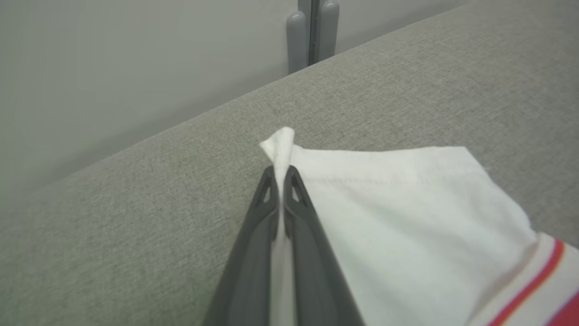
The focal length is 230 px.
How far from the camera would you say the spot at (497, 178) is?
Roughly 4.2 inches.
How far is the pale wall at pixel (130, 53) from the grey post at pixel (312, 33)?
Roughly 12.1 inches.
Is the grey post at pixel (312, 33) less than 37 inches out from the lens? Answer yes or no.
Yes.
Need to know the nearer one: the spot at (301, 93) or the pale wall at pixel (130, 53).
The spot at (301, 93).
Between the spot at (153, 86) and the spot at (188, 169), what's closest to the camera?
The spot at (188, 169).
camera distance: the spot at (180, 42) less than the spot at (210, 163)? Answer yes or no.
No.
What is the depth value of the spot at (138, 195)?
Roughly 4.8 inches.
